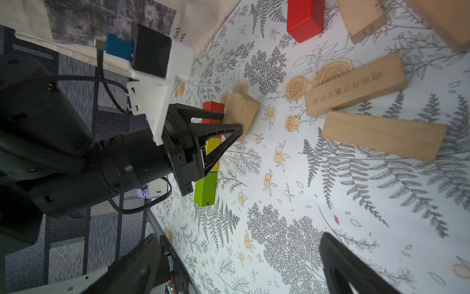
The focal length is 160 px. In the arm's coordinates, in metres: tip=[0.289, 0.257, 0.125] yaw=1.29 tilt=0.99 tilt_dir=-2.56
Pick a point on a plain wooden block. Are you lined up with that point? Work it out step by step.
Plain wooden block: at (412, 139)
Going straight down, the gripper lands at: (323, 210)
Error right in the image ≈ 0.069 m
Error up in the image ≈ 0.060 m
Image right, in the arm's axes = (cos(yaw), sin(yaw)) = (cos(1.29), sin(1.29)) = (0.277, 0.961)
Image up, in the arm's axes = (-sin(yaw), cos(yaw)) = (-0.961, 0.277)
Move = error right · image right + error up · image up = 0.069 · (0.277, 0.961) + 0.060 · (-0.961, 0.277) = (-0.039, 0.083) m
New position = tip + move = (0.289, 0.257) + (-0.039, 0.083) = (0.250, 0.340) m
Length of the move = √((-0.039)² + 0.083²) = 0.092 m
Lined up (within 0.02 m)? 0.092 ≥ 0.02, so no
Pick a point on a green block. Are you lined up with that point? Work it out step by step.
Green block: at (204, 191)
Going straight down, the gripper lands at: (323, 210)
Error right in the image ≈ -0.199 m
Error up in the image ≈ -0.001 m
Image right, in the arm's axes = (cos(yaw), sin(yaw)) = (cos(1.29), sin(1.29)) = (0.277, 0.961)
Image up, in the arm's axes = (-sin(yaw), cos(yaw)) = (-0.961, 0.277)
Move = error right · image right + error up · image up = -0.199 · (0.277, 0.961) + (-0.001) · (-0.961, 0.277) = (-0.054, -0.192) m
New position = tip + move = (0.289, 0.257) + (-0.054, -0.192) = (0.235, 0.065) m
Length of the move = √((-0.054)² + (-0.192)²) = 0.199 m
Lined up (within 0.02 m)? 0.199 ≥ 0.02, so no
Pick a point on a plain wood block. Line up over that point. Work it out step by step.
Plain wood block: at (242, 107)
Going straight down, the gripper lands at: (323, 210)
Error right in the image ≈ -0.083 m
Error up in the image ≈ 0.114 m
Image right, in the arm's axes = (cos(yaw), sin(yaw)) = (cos(1.29), sin(1.29)) = (0.277, 0.961)
Image up, in the arm's axes = (-sin(yaw), cos(yaw)) = (-0.961, 0.277)
Move = error right · image right + error up · image up = -0.083 · (0.277, 0.961) + 0.114 · (-0.961, 0.277) = (-0.133, -0.048) m
New position = tip + move = (0.289, 0.257) + (-0.133, -0.048) = (0.156, 0.209) m
Length of the move = √((-0.133)² + (-0.048)²) = 0.141 m
Lined up before the move (within 0.02 m)? 0.141 ≥ 0.02, so no
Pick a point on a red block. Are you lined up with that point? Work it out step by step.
Red block: at (306, 11)
Going straight down, the gripper lands at: (323, 210)
Error right in the image ≈ 0.005 m (measured in the arm's xy plane; from this camera angle, the point appears left of the landing spot)
Error up in the image ≈ 0.187 m
Image right, in the arm's axes = (cos(yaw), sin(yaw)) = (cos(1.29), sin(1.29)) = (0.277, 0.961)
Image up, in the arm's axes = (-sin(yaw), cos(yaw)) = (-0.961, 0.277)
Move = error right · image right + error up · image up = 0.005 · (0.277, 0.961) + 0.187 · (-0.961, 0.277) = (-0.178, 0.057) m
New position = tip + move = (0.289, 0.257) + (-0.178, 0.057) = (0.111, 0.314) m
Length of the move = √((-0.178)² + 0.057²) = 0.187 m
Lined up (within 0.02 m)? 0.187 ≥ 0.02, so no
